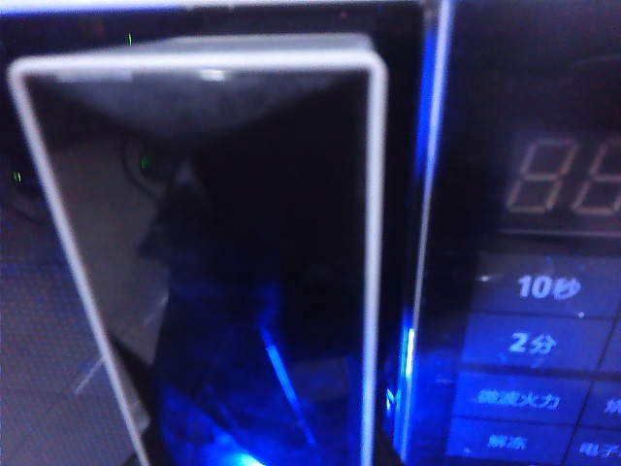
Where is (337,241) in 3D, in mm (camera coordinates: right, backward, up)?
(3, -67, -1)

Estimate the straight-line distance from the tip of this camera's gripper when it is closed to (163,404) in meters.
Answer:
0.025

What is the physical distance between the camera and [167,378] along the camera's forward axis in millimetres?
79

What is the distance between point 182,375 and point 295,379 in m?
0.020

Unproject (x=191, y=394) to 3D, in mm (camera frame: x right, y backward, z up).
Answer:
(-23, -80, -30)

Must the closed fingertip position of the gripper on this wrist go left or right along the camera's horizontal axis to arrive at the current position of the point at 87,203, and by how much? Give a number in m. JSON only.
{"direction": "left", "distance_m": 0.024}

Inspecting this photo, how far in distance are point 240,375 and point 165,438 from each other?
0.053 ft

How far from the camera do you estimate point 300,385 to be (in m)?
0.081

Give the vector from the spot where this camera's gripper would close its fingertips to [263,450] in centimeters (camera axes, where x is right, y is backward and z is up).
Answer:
(-0.1, 1.0, -0.6)

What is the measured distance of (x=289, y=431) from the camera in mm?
85

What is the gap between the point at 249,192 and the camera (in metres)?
0.064

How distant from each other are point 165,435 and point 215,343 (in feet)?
0.061

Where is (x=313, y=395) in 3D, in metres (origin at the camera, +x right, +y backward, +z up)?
(0.000, -0.082, -0.030)

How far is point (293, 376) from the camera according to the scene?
8.0cm

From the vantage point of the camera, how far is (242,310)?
0.073m

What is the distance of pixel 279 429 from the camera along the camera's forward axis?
0.278 ft

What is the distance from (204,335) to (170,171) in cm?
2.9

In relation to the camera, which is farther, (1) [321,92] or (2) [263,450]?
(2) [263,450]

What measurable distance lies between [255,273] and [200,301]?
0.035 ft

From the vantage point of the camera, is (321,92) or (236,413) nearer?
(321,92)

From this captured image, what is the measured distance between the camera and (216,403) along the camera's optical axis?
82 millimetres

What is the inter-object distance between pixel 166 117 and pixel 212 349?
4.0 cm

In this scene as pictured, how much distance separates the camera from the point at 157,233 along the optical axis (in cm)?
6.7
